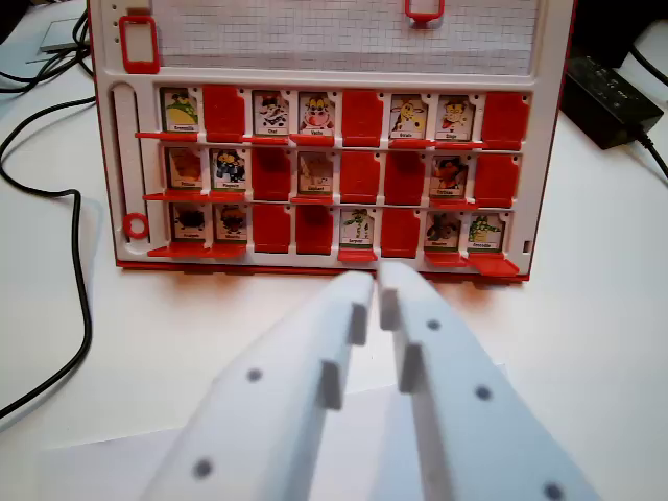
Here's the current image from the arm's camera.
From the viewpoint of this photo, the spot at pixel <77, 232> is 27.8 cm away.
The distance from the camera to the spot at pixel <349, 169> is 25.2 cm.
Relative to the camera, the spot at pixel <43, 212> sits at a depth of 32.0 cm.
The camera is separated from the spot at pixel <457, 220> by 25.7 cm.
